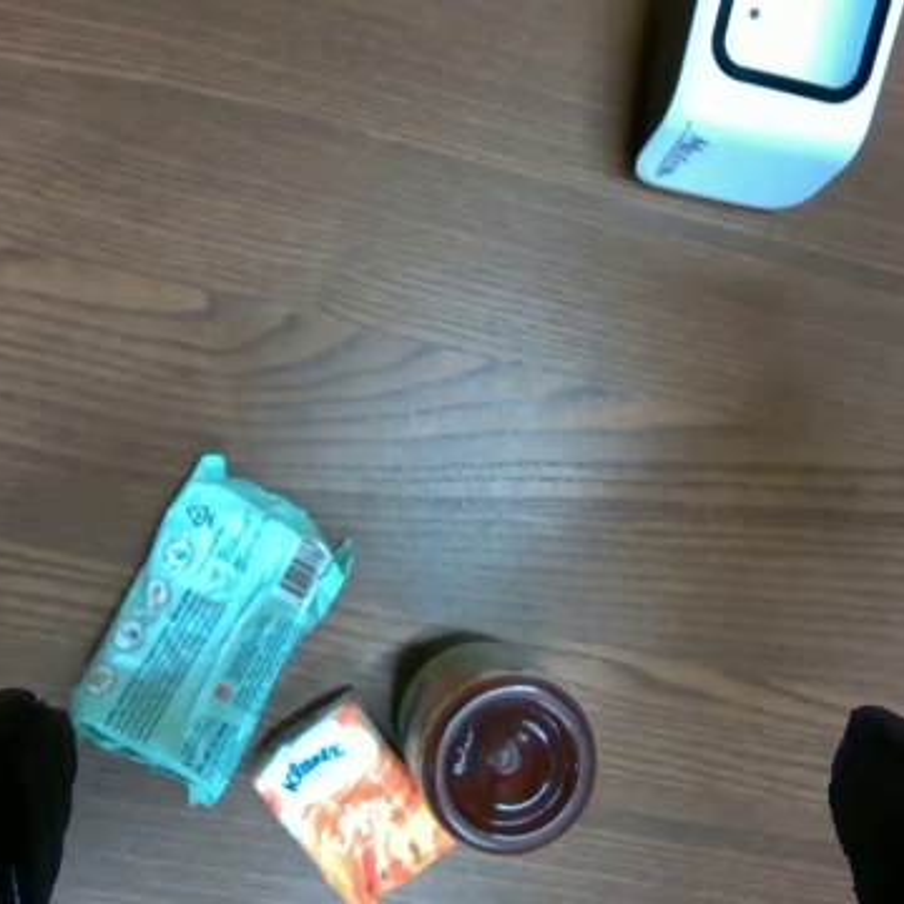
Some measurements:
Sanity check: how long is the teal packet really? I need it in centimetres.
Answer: Approx. 11.5 cm
